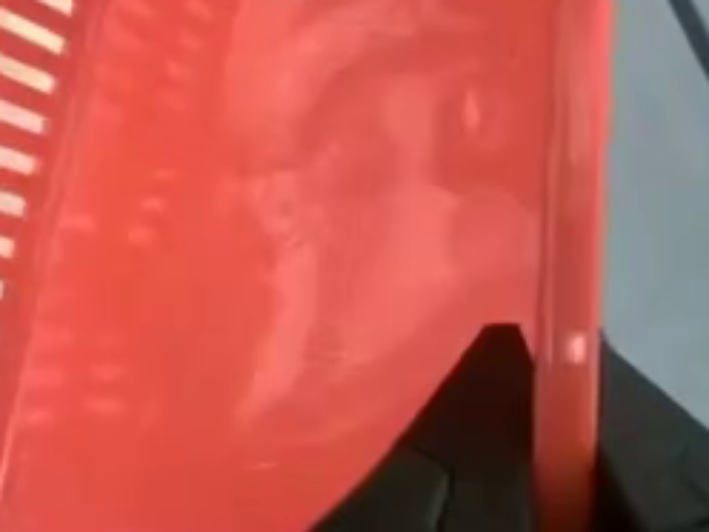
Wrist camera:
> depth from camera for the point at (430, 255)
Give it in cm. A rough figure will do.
The depth is 17 cm.
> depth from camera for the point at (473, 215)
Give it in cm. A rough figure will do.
The depth is 17 cm.
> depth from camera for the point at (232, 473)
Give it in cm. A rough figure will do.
The depth is 17 cm.
